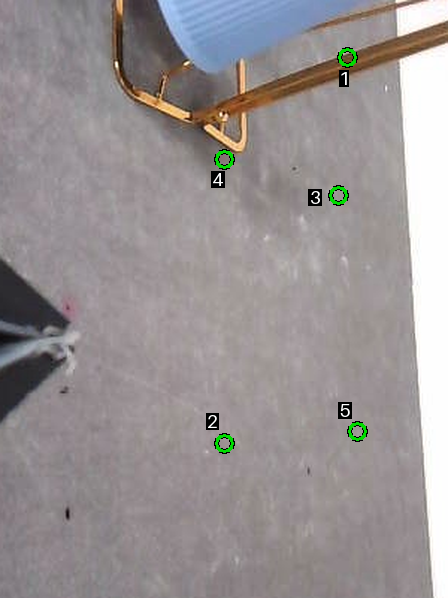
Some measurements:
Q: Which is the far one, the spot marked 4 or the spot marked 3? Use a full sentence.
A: Comparing the spot marked 4 with the spot marked 3, the object at greater depth is the spot marked 3.
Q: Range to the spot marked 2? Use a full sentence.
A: In camera coordinates, the spot marked 2 has a depth of 38.9 centimetres.
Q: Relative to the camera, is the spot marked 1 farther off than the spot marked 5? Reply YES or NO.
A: NO.
